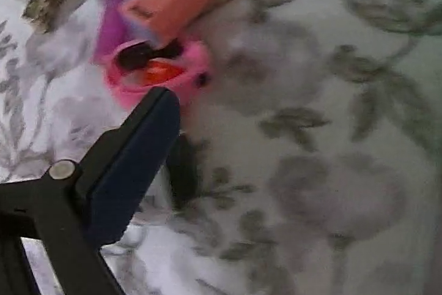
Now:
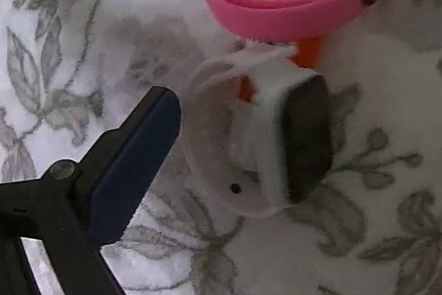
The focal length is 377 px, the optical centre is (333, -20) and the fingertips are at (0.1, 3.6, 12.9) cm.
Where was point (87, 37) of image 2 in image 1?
[41, 111]
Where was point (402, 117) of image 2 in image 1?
[237, 160]
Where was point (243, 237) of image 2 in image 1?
[146, 243]
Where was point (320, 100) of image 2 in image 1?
[182, 149]
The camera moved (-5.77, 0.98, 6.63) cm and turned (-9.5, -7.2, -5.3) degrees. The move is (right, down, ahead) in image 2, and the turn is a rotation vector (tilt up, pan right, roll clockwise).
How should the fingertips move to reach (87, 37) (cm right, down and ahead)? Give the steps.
Match in image 1: (41, 111)
Lens distortion: too large to triangulate
Estimated depth ≈ 15.0 cm
Right of the camera ≈ -11.7 cm
Down from the camera ≈ 2.7 cm
Offset = (right, down, depth) - fingertips = (-11.7, 2.7, 15.0) - (0.1, 3.6, 12.9) = (-11.8, -0.9, 2.1) cm
Between the fingers? no
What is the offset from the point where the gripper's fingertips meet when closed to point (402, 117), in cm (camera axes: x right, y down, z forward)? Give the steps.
Match in image 1: (237, 160)
Lens distortion: too large to triangulate
Estimated depth ≈ 12.4 cm
Right of the camera ≈ 2.4 cm
Down from the camera ≈ 4.8 cm
Offset = (right, down, depth) - fingertips = (2.4, 4.8, 12.4) - (0.1, 3.6, 12.9) = (2.3, 1.2, -0.5) cm
Between the fingers? maybe
